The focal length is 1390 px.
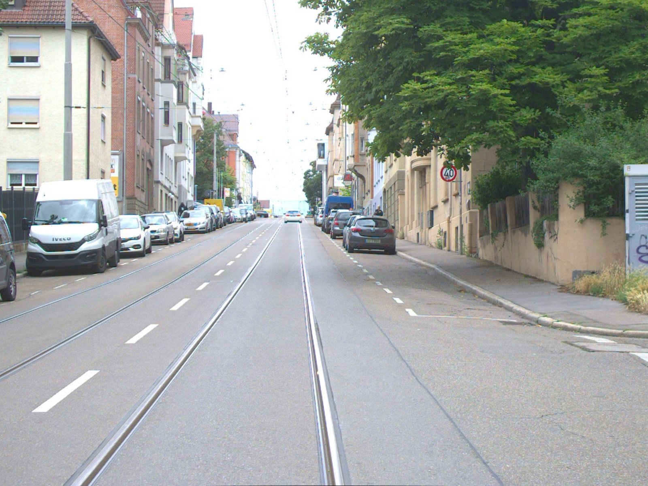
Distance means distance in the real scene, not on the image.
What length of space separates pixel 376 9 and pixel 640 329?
15021 mm

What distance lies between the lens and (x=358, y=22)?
109 ft

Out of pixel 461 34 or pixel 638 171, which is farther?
pixel 461 34

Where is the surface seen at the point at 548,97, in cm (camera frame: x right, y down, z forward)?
(523, -335, 3225)

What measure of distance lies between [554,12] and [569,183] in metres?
9.13

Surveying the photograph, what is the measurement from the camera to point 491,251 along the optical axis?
41.3 metres

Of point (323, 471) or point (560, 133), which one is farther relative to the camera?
point (560, 133)

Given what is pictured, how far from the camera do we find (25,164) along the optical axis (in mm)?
63048

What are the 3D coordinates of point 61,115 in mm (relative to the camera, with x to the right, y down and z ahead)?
(-11932, -5774, 63092)

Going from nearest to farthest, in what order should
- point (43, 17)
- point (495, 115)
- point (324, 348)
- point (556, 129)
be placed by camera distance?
point (324, 348), point (495, 115), point (556, 129), point (43, 17)

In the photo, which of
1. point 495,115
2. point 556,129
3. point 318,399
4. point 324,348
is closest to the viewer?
point 318,399

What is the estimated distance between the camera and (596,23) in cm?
3041

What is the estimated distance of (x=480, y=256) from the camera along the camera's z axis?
42.7 meters

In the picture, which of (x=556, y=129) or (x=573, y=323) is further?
(x=556, y=129)

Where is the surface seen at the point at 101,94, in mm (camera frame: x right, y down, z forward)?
(-10324, -6860, 64475)

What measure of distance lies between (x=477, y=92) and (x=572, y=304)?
281 inches

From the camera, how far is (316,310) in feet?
76.1

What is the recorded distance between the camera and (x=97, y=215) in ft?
127

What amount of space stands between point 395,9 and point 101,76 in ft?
111

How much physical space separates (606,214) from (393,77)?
8.80 metres

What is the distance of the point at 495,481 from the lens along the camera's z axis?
8.30 m

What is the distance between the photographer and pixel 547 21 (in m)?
33.7

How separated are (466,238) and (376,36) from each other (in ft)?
49.8
